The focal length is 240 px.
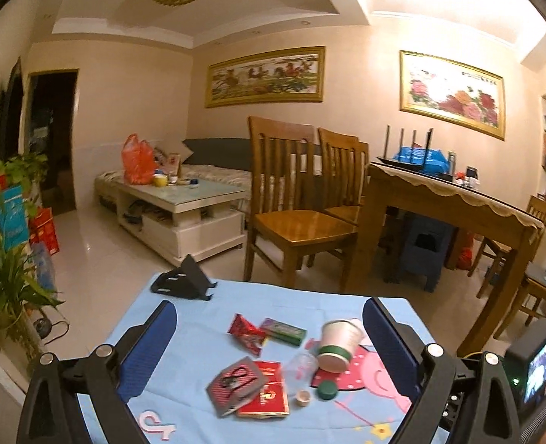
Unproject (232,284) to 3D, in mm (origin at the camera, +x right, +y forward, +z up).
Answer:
(-95, 531, -146)

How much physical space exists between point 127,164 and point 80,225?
39.57 inches

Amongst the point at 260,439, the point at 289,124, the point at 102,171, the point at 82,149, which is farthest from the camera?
the point at 102,171

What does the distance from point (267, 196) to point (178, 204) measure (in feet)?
1.627

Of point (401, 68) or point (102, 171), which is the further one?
point (102, 171)

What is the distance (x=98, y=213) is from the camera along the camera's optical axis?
2215 millimetres

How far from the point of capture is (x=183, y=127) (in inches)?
134.76

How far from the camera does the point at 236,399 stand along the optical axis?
0.752ft

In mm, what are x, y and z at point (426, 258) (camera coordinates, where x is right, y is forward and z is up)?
(1028, 1313, -228)

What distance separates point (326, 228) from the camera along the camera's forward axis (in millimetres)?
1076

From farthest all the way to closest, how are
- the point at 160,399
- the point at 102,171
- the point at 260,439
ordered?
the point at 102,171
the point at 160,399
the point at 260,439

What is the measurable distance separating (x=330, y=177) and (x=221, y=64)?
2755 mm

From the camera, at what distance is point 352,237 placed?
3.423 feet

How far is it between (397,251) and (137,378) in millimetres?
1644

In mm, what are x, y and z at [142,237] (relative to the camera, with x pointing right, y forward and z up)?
(-988, 1569, -106)

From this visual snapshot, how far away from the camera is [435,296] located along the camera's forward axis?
1293 millimetres

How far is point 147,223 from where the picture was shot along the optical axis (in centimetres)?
148.9

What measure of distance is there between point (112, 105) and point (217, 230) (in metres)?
2.556

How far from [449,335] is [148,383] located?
4.700 ft

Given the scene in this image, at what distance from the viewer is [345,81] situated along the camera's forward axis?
2123mm

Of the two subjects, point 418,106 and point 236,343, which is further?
point 418,106

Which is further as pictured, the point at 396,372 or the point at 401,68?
the point at 401,68

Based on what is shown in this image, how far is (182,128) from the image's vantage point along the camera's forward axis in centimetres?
341.4
